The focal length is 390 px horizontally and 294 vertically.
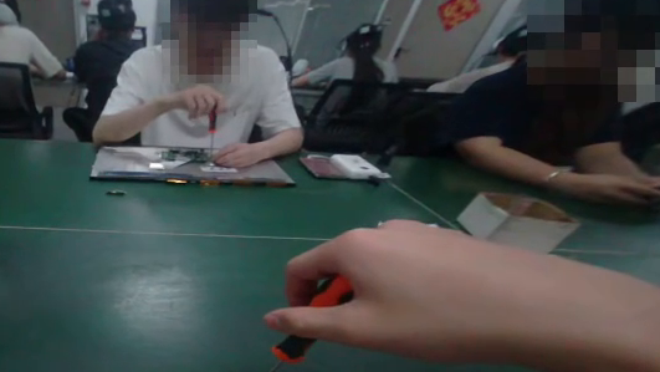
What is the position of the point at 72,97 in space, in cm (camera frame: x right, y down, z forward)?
(-149.1, -79.2, 239.1)

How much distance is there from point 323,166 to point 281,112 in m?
0.296

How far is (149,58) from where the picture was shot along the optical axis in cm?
113.7

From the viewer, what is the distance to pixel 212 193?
2.602 feet

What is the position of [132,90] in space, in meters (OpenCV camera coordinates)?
(-0.484, -0.343, 1.066)

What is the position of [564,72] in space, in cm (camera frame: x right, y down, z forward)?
(47.8, -30.0, 138.1)

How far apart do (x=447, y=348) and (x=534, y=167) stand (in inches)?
45.90

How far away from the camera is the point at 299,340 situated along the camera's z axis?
0.221m

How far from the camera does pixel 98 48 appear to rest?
2.286 m

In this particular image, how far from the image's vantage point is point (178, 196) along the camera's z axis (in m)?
0.748

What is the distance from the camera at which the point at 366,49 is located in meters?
2.881

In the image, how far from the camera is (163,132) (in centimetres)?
116.9

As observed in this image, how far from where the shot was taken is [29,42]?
2.190 meters

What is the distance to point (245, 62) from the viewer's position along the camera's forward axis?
3.940 ft
